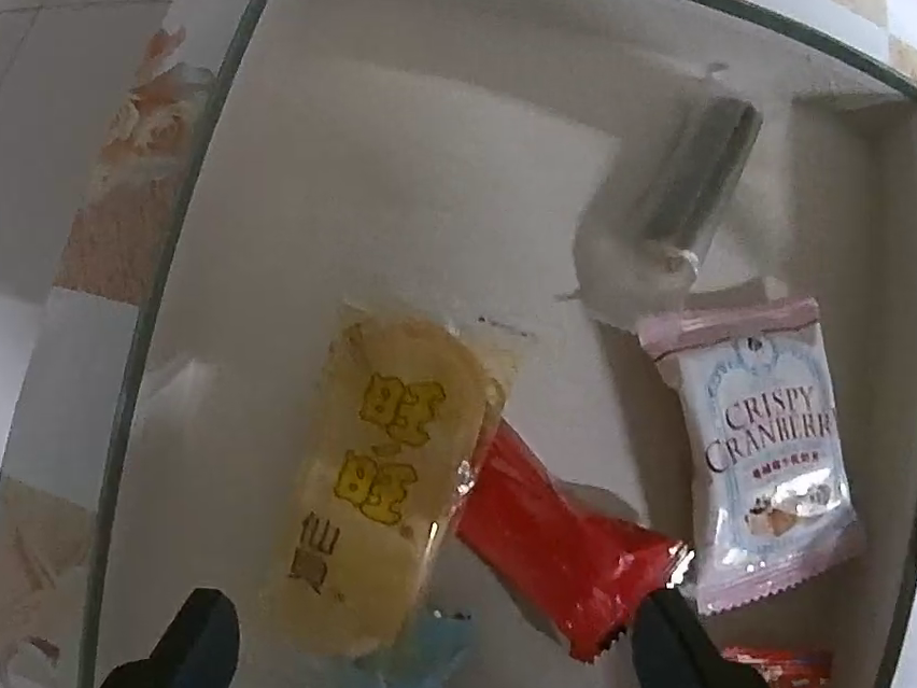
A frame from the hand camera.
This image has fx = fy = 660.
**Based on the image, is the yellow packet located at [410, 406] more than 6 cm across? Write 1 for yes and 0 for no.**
0

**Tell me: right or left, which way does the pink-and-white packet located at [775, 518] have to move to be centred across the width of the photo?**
left

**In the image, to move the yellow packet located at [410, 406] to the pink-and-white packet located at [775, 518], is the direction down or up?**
down

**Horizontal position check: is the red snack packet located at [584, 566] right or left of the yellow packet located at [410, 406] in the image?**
right

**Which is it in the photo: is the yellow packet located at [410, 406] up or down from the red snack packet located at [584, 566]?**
up

